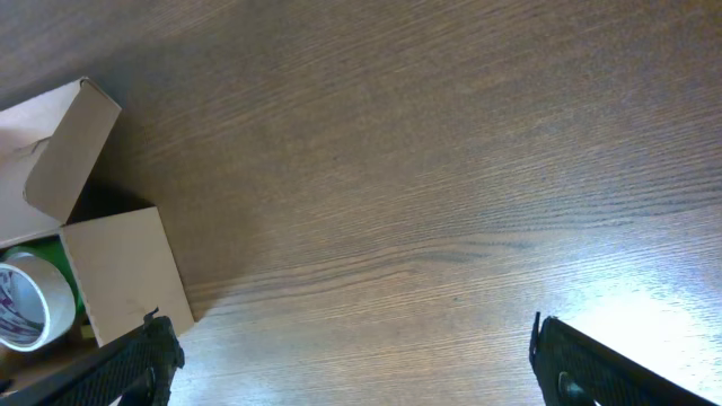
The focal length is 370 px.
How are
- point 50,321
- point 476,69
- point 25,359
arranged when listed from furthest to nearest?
1. point 25,359
2. point 50,321
3. point 476,69

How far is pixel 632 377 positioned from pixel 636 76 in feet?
0.935

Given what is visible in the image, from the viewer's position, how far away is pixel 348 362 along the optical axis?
36.0 cm

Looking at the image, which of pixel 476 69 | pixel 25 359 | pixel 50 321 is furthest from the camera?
pixel 25 359

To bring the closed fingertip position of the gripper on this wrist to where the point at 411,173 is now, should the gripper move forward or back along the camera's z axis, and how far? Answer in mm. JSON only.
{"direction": "forward", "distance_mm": 221}

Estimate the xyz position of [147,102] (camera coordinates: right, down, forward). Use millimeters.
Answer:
(-210, -99, 362)

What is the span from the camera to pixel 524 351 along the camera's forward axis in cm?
31.9

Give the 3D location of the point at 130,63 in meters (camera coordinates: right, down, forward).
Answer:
(-0.225, -0.137, 0.360)

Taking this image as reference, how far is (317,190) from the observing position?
1.106 feet

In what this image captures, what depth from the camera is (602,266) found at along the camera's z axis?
293 millimetres

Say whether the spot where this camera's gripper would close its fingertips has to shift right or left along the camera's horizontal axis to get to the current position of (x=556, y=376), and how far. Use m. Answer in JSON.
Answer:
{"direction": "right", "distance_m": 0.046}

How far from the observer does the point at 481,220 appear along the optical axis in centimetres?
30.9

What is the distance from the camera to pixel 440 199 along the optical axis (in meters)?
0.314

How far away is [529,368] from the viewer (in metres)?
0.320

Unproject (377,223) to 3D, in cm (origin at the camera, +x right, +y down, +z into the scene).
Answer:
(1.8, 2.0, 33.0)

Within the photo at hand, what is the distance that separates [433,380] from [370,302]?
9.5 cm

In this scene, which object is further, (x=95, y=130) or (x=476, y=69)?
(x=95, y=130)

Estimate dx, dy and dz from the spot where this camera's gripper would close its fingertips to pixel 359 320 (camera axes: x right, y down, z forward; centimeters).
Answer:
(0.2, 7.9, 25.5)

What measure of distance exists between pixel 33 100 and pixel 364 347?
0.397 m

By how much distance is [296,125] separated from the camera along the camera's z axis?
33.2 cm

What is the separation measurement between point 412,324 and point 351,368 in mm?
79

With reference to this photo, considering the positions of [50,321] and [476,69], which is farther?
[50,321]

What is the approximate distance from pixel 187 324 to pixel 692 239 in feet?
1.497

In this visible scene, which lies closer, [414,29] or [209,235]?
[414,29]

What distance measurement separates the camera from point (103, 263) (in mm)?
309

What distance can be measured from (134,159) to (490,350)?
395 millimetres

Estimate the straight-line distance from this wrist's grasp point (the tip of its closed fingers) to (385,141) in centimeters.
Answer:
23.9
